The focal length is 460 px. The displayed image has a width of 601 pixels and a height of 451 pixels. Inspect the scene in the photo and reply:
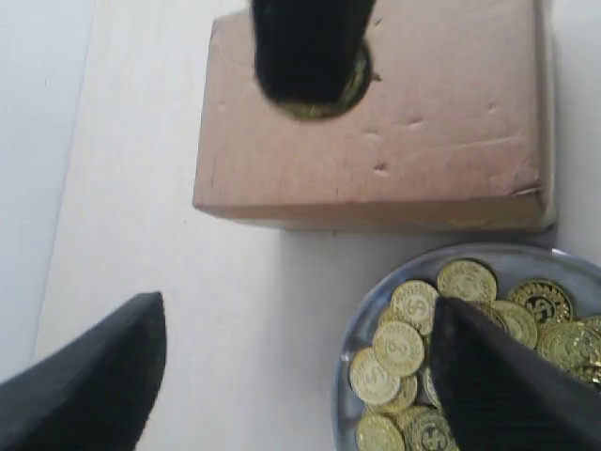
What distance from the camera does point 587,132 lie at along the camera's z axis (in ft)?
0.887

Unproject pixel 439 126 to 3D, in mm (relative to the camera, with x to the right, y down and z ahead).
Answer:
(63, -35, 209)

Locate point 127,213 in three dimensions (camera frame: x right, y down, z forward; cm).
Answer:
(-18.4, 1.0, 49.7)

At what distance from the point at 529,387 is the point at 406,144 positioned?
0.152 m

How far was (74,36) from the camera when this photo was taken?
0.591 m

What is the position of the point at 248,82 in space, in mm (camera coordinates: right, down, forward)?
(-31, -75, 284)

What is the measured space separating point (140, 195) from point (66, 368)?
433 millimetres

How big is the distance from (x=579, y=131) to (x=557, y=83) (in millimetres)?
34

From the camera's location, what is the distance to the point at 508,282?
0.275 meters

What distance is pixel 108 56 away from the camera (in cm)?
57.7

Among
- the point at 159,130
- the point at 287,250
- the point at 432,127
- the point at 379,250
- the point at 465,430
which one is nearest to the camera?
the point at 465,430

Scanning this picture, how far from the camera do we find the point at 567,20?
0.941ft

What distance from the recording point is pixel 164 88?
50.2 cm

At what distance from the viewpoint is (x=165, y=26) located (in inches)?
20.53

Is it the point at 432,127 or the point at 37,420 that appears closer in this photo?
the point at 37,420

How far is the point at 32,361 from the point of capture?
0.542m

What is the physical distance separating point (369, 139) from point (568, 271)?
0.134m

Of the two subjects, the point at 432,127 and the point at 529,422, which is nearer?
the point at 529,422

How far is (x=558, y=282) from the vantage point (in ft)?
0.855

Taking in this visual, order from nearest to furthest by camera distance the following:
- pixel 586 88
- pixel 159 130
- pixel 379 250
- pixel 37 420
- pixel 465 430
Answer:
pixel 37 420, pixel 465 430, pixel 586 88, pixel 379 250, pixel 159 130

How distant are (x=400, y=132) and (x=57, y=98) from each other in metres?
0.502

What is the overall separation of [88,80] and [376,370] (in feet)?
1.660
